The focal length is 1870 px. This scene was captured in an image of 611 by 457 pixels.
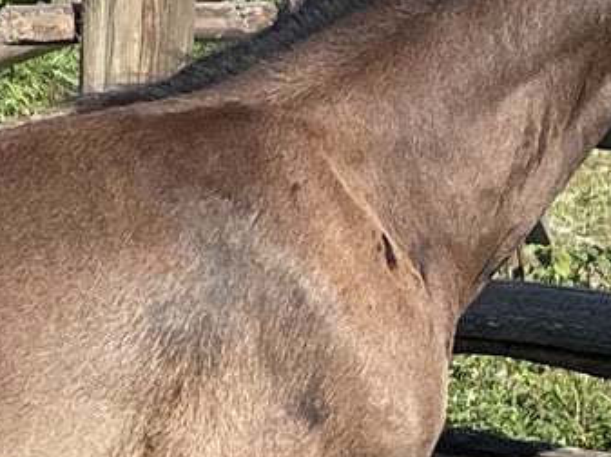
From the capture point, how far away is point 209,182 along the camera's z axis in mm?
3112

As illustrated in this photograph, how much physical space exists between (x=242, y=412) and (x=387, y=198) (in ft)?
1.52

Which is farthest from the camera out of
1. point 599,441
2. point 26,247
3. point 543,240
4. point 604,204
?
point 604,204

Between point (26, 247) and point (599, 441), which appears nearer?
point (26, 247)

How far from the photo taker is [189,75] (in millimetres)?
3377

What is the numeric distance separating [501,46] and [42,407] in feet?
3.29

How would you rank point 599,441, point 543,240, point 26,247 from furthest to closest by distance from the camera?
point 543,240, point 599,441, point 26,247

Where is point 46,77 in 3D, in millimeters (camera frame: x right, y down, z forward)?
(-1329, -779, 9691)

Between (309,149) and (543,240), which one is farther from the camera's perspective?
(543,240)

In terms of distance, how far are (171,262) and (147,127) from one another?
0.26 metres

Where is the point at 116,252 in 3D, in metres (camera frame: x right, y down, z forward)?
(-0.30, 0.04, 3.06)

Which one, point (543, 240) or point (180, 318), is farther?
point (543, 240)

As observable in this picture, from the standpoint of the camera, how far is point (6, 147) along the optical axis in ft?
10.3

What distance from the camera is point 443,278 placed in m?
3.25

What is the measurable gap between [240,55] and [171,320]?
22.8 inches

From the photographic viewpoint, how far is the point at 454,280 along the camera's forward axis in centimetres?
328

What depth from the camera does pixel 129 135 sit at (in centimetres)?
317

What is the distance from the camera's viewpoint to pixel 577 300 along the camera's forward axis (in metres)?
3.97

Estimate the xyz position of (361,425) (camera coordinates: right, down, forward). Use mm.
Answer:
(92, 319, 3065)

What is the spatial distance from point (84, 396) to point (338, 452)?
1.38ft

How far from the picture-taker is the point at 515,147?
3291 mm

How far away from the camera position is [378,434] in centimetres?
308

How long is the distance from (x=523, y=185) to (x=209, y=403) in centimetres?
71
